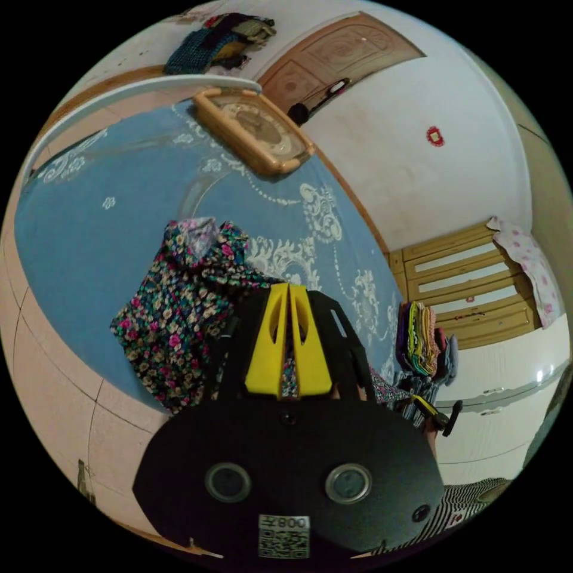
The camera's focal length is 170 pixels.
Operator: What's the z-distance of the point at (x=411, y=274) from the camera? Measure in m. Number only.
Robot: 2.42
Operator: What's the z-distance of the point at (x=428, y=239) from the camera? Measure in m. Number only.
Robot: 2.41
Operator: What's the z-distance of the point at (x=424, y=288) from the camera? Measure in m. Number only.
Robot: 2.11
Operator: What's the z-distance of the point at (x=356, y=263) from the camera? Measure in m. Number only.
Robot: 0.75
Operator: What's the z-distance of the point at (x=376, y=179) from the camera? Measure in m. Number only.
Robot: 2.09
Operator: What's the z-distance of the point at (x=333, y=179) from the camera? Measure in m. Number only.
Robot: 0.78
